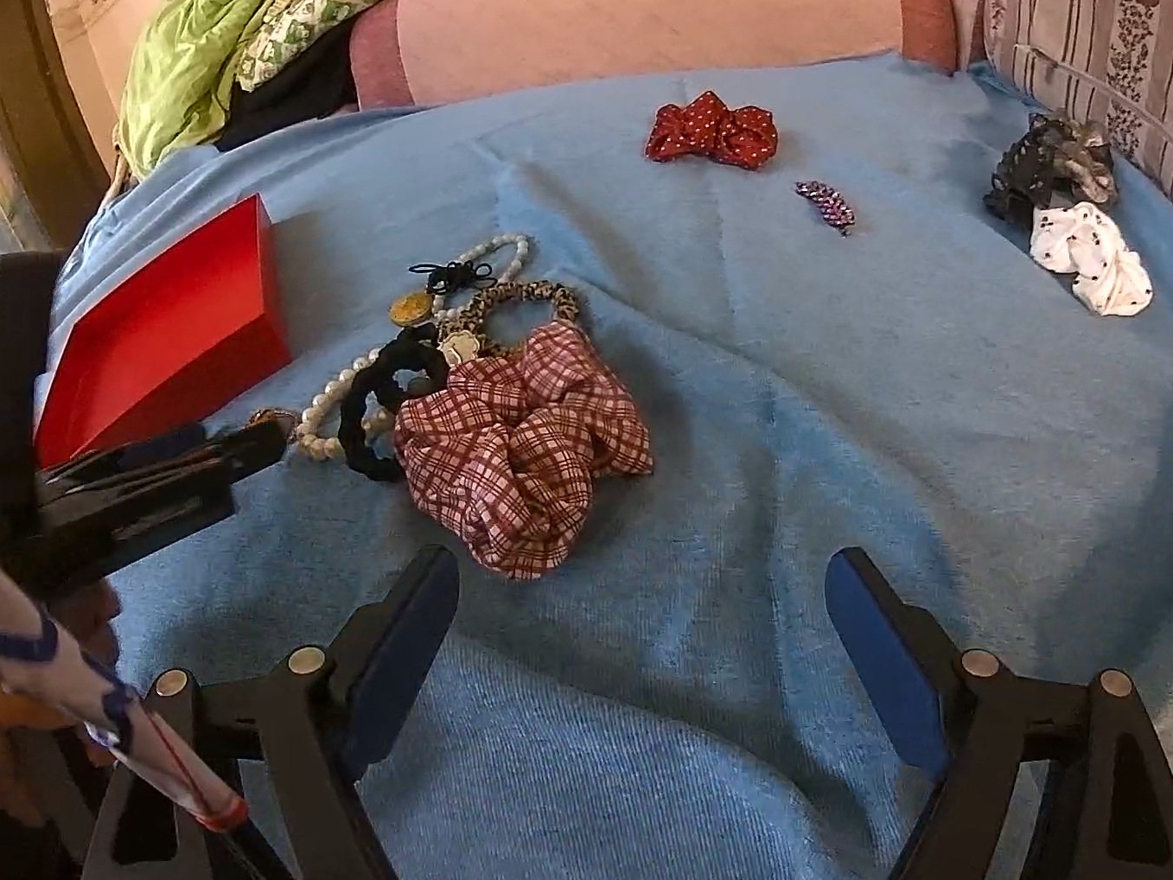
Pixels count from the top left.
[request] The plaid scrunchie — how wide is it in reality (cm)? Leave out the unit.
[reply] 7.7
